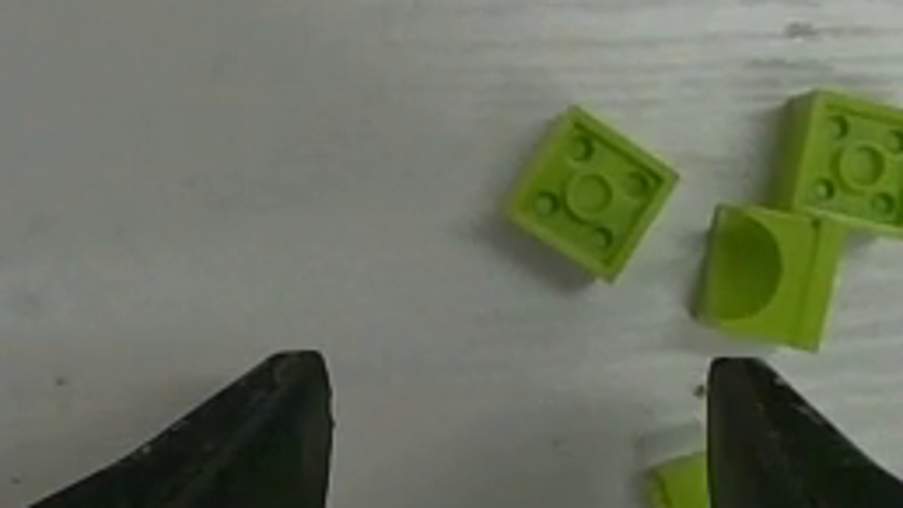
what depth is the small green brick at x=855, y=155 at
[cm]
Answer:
17.2 centimeters
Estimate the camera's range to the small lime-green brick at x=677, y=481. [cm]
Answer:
17.3 centimeters
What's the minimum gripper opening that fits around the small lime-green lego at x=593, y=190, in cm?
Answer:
1.6 centimeters
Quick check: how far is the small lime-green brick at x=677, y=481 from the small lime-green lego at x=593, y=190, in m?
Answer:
0.039 meters
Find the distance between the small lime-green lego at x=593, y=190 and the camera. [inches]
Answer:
6.6 inches
